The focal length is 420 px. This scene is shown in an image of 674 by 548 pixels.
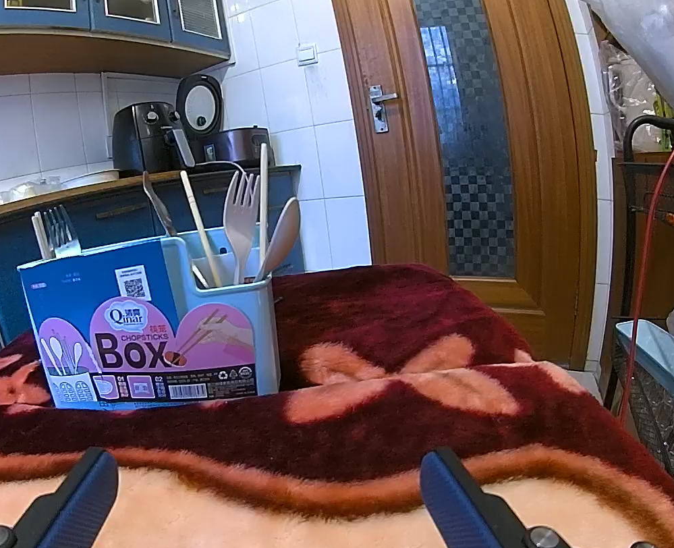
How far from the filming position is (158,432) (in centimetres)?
22.4

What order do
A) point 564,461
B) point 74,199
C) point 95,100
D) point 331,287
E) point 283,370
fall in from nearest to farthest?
point 564,461, point 283,370, point 331,287, point 74,199, point 95,100

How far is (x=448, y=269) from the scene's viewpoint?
4.959 feet

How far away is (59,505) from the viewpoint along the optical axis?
64 mm

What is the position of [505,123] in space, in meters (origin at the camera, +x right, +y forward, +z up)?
(0.600, 1.302, 0.537)

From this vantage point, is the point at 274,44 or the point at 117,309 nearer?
the point at 117,309

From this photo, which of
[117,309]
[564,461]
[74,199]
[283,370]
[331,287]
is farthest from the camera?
[74,199]

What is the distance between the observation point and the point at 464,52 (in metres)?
1.278

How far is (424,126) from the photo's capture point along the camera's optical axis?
1.397 meters

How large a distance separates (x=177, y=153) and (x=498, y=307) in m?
1.231

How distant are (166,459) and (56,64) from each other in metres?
1.455

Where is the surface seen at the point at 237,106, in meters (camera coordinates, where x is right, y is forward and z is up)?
(-0.400, 1.655, 0.738)

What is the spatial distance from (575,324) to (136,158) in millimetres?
1619

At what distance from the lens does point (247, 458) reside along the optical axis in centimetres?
19.7

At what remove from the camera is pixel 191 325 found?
0.250m

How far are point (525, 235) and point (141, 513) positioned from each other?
57.59 inches

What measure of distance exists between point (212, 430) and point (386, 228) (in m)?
1.374

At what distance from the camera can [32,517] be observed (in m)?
0.057

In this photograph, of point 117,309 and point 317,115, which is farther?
point 317,115

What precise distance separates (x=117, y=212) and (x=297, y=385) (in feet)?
2.480

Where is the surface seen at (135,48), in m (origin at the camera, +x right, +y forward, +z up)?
(-0.651, 1.175, 0.824)

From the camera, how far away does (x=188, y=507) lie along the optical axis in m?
0.160

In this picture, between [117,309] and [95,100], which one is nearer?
[117,309]
